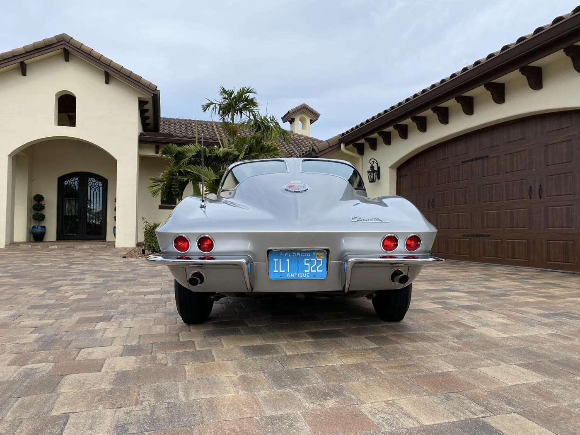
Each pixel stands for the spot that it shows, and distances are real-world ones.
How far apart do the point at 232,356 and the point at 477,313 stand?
7.53 ft

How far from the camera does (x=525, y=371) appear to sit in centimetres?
200

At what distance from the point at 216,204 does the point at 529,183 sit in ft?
19.4

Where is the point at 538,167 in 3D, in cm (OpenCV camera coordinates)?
(413, -84, 616)

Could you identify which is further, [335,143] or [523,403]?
[335,143]

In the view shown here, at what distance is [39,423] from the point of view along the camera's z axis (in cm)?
146

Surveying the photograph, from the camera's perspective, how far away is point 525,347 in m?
2.39

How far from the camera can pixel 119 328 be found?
2.85 metres

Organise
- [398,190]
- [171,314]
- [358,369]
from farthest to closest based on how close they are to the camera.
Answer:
[398,190] > [171,314] > [358,369]

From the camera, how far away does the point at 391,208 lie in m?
2.56

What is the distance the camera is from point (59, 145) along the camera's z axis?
42.3ft

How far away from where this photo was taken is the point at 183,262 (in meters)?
2.19

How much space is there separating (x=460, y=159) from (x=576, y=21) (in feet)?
10.7

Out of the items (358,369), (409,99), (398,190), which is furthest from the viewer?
(398,190)

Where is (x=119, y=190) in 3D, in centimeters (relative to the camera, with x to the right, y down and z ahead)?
(-502, -78, 1088)

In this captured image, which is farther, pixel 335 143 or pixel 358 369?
pixel 335 143

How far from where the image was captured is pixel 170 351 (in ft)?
7.57

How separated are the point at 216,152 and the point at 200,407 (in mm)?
7466

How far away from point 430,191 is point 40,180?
41.1ft

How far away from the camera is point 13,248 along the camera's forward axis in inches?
408

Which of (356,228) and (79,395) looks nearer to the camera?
(79,395)

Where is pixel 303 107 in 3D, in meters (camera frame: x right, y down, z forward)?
(0.83, -6.63, 22.25)

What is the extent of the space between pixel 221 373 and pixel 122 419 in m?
0.56
